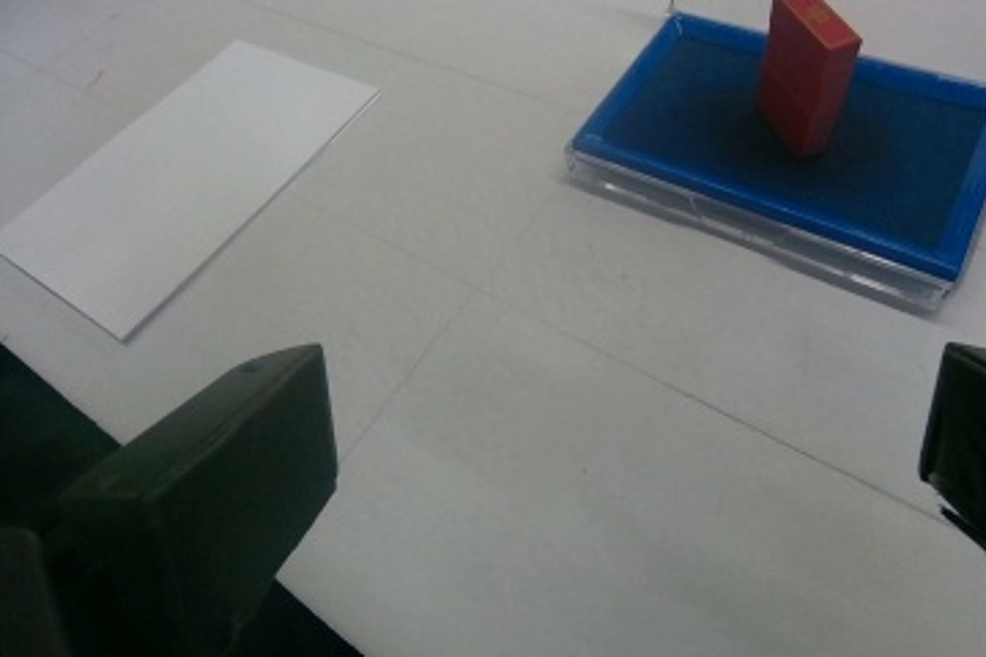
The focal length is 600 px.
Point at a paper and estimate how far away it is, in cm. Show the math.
Location: (113, 239)
Opposite edges: (54, 292), (298, 64)
Size in the image = √((298 − 54)² + (292 − 64)²) = 334 px
True size ≈ 14.7 cm
Depth = focal length × true size ÷ size in the image = 600 × 14.7 ÷ 334 = 26.4 cm
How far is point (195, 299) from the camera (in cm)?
22.6
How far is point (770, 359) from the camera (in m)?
0.184
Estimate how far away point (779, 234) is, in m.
0.198
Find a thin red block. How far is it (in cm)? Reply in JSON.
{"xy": [812, 47], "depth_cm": 17.2}
